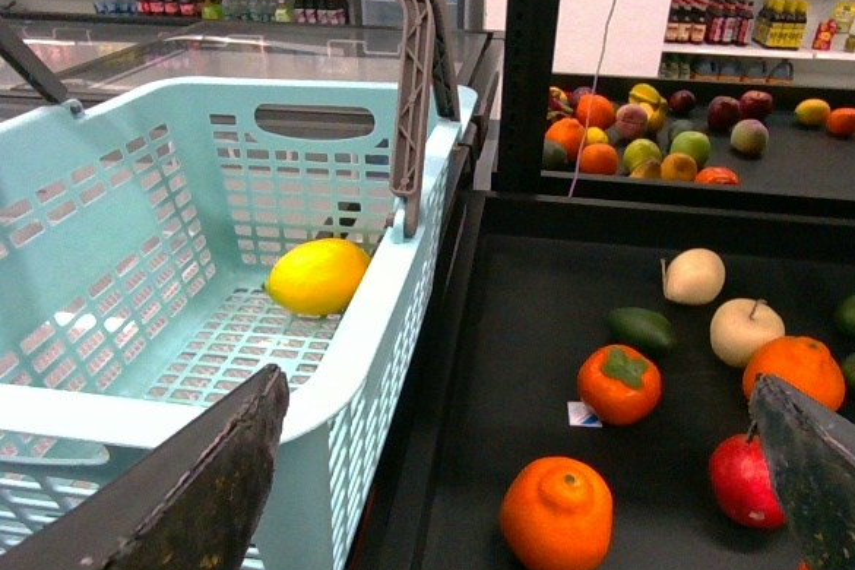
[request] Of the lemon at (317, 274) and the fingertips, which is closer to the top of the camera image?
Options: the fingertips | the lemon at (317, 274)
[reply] the lemon at (317, 274)
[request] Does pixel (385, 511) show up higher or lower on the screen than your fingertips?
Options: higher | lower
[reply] lower
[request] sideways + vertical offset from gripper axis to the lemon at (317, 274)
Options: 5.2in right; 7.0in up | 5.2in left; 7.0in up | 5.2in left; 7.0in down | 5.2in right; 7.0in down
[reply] 5.2in left; 7.0in down
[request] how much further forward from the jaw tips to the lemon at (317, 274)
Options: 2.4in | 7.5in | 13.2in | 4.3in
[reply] 13.2in
